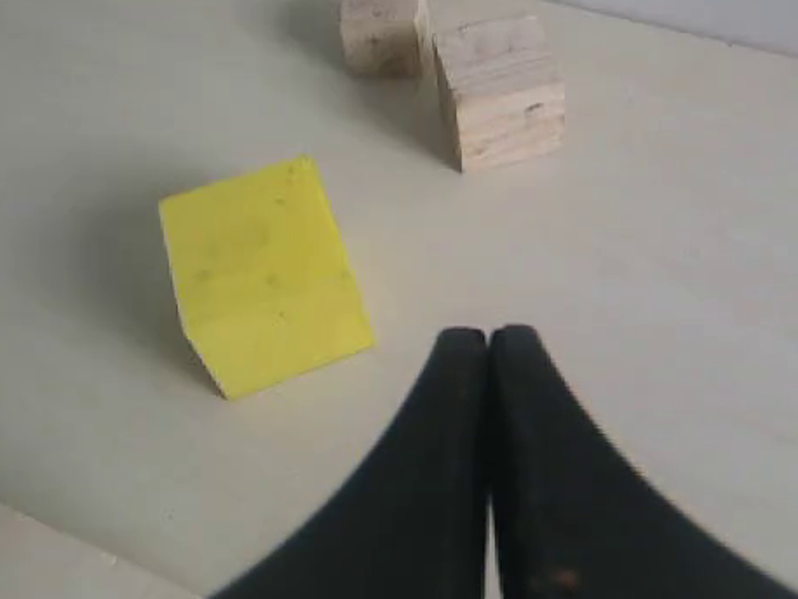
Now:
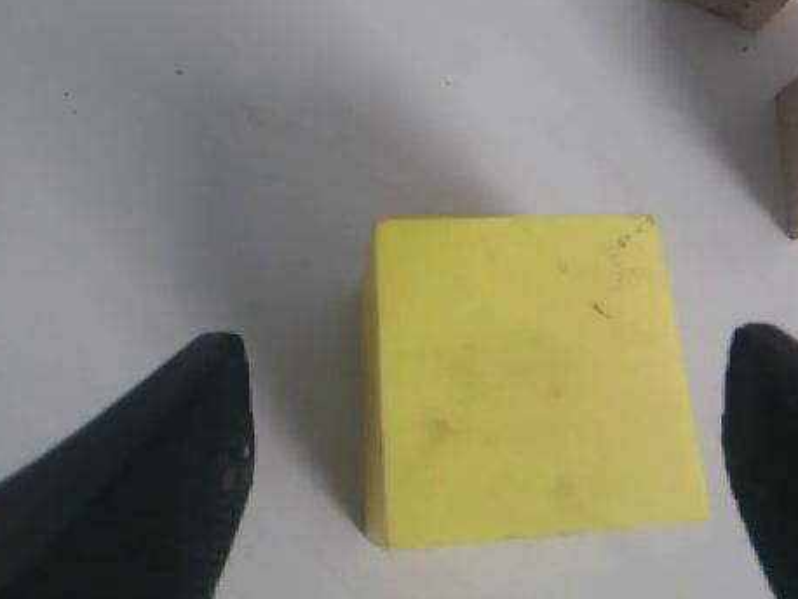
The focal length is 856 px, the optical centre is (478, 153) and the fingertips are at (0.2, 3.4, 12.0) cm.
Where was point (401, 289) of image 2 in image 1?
[175, 224]
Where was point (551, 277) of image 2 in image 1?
[254, 196]
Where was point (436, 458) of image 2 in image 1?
[203, 287]
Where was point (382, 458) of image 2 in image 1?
[178, 298]
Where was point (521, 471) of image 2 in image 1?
[249, 278]
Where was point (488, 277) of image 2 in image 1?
[220, 206]
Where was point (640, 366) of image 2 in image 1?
[305, 217]
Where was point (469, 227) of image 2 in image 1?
[209, 188]
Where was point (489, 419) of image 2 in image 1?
[229, 263]
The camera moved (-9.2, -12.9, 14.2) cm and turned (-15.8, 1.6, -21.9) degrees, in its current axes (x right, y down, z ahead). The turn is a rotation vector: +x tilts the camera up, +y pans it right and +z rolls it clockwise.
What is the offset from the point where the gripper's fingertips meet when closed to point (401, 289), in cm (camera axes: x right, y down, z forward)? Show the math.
Same point in image 1: (175, 224)
Lens distortion: small
Without the rotation = (175, 224) rotated by (15.8, -1.6, 21.9) degrees = (179, -139)
Parallax in y = -139 − 289 = -428 px
Pixels from centre = -139 − 153 = -292 px
Depth = (focal length × move down − pixels from centre × move ahead) / parallax = (856 × (-12.9) − (-292) × 14.2) / (-428) = (-11042.4 − (-4146.4)) / (-428) = -6896 / (-428) = 16.1 cm
Right of the camera = (x − centre x) × depth / focal length = (401 − 478) × 16.1 / 856 = -1.4 cm
Down from the camera = (y − centre y) × depth / focal length = (289 − 153) × 16.1 / 856 = 2.6 cm
From the fingertips = (right, down, depth) − fingertips = (-1.4, 2.6, 16.1) − (0.2, 3.4, 12.0) = (-1.6, -0.8, 4.1) cm
Between the fingers? no
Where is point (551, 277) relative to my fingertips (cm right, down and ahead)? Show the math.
Same point in image 1: (254, 196)
Lens distortion: small
Without the rotation = (254, 196) rotated by (15.8, -1.6, 21.9) degrees = (266, -135)
Parallax in y = -135 − 277 = -412 px
Pixels from centre = -135 − 153 = -288 px
Depth = (focal length × move down − pixels from centre × move ahead) / parallax = (856 × (-12.9) − (-288) × 14.2) / (-412) = (-11042.4 − (-4089.6)) / (-412) = -6952.8 / (-412) = 16.9 cm
Right of the camera = (x − centre x) × depth / focal length = (551 − 478) × 16.9 / 856 = 1.4 cm
Down from the camera = (y − centre y) × depth / focal length = (277 − 153) × 16.9 / 856 = 2.4 cm
From the fingertips = (right, down, depth) − fingertips = (1.4, 2.4, 16.9) − (0.2, 3.4, 12.0) = (1.2, -1.0, 4.9) cm
Between the fingers? no
